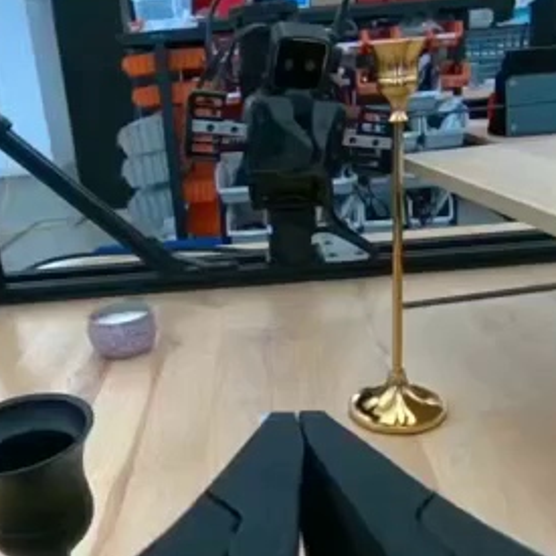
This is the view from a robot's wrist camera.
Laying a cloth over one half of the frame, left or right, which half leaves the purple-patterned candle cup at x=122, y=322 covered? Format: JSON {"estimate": "left"}
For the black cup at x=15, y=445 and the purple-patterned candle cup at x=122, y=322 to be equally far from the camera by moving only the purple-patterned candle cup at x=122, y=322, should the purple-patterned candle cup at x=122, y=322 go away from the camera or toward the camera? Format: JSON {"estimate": "toward the camera"}
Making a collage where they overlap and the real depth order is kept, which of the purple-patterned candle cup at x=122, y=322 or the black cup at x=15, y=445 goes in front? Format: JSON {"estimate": "the black cup"}
